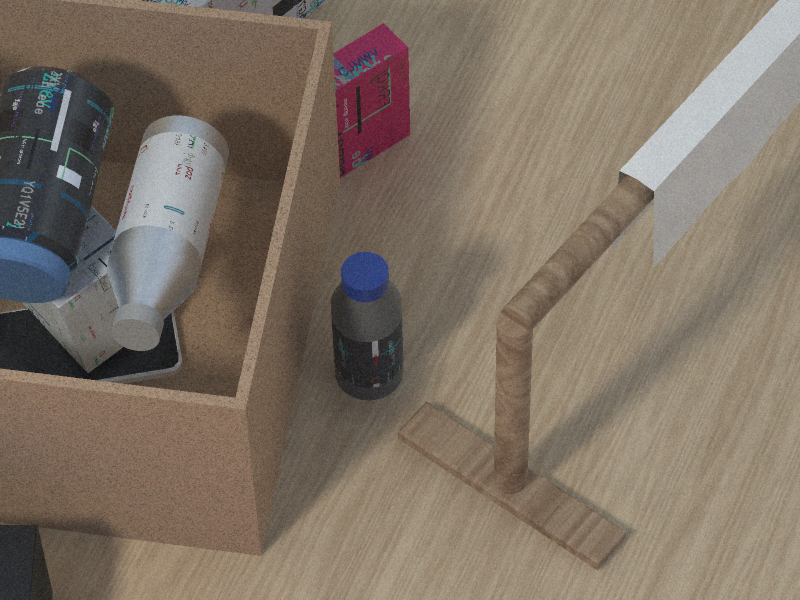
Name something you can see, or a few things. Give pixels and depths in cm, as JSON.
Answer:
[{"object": "bottle", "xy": [164, 225], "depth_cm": 184.7}]

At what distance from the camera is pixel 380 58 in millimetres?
1989

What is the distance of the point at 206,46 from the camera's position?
6.366 feet

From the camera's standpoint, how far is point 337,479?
191.2cm

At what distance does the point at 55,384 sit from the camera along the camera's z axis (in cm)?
175.4

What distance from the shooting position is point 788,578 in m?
1.865

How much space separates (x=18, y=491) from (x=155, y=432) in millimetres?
131

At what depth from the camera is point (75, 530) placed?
1.891 meters

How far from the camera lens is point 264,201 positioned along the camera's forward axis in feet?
6.687

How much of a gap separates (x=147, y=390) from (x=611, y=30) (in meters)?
0.539

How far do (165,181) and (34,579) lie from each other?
0.875 feet

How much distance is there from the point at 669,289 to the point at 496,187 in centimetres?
14.4

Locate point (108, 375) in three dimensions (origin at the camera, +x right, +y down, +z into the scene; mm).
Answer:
(-191, 49, 1948)

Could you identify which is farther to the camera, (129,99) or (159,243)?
(129,99)

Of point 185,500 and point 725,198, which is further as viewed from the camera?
point 725,198

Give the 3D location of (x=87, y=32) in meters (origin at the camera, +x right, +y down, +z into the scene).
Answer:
(-0.205, -0.175, 1.948)

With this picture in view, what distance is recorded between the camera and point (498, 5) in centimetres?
214.0
